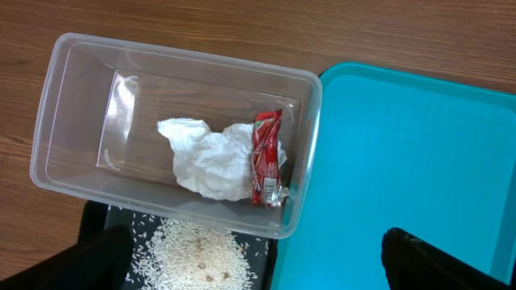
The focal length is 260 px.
Question: Please say whether the red wrapper at (268, 120) lies to the right of the robot's hand.
Answer: yes

Question: How much farther forward along the gripper's axis is the red wrapper at (268, 120) than the fingertips in m?
Answer: That'd be 0.267 metres.

